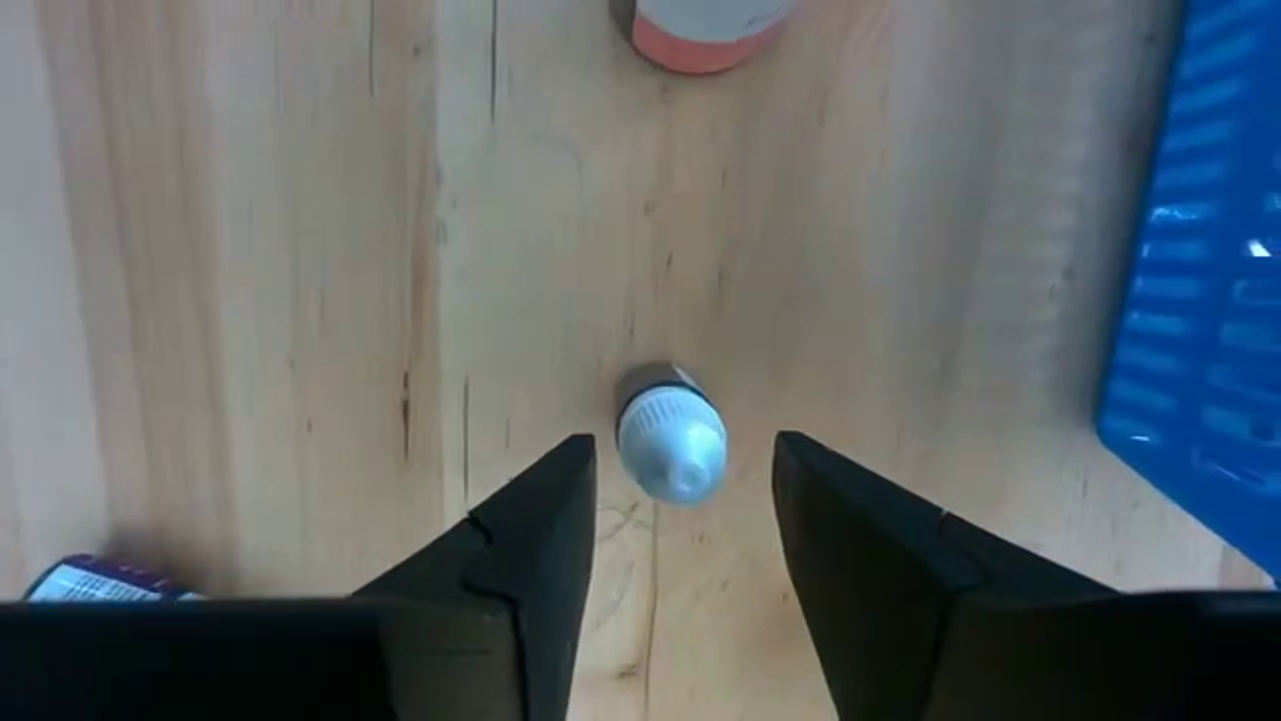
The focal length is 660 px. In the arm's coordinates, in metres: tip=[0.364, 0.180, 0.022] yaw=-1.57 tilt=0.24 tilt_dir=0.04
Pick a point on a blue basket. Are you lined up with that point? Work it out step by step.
Blue basket: pixel (1189, 413)
Going straight down, the gripper lands at: (700, 470)
Offset right in the image ≈ 0.087 m
Offset up in the image ≈ 0.009 m
Image right, in the arm's axes = (cos(yaw), sin(yaw)) = (cos(-1.57), sin(-1.57)) = (0.001, -1.000)
Image up, in the arm's axes = (-sin(yaw), cos(yaw)) = (1.000, 0.001)
Move = offset right · image right + offset up · image up = 0.087 · (0.001, -1.000) + 0.009 · (1.000, 0.001) = (0.009, -0.087) m
Goal = tip + move = (0.364, 0.180) + (0.009, -0.087) = (0.373, 0.093) m
Length of the move = √(0.009² + (-0.087)²) = 0.087 m
Lined up (within 0.02 m)? 0.087 ≥ 0.02, so no
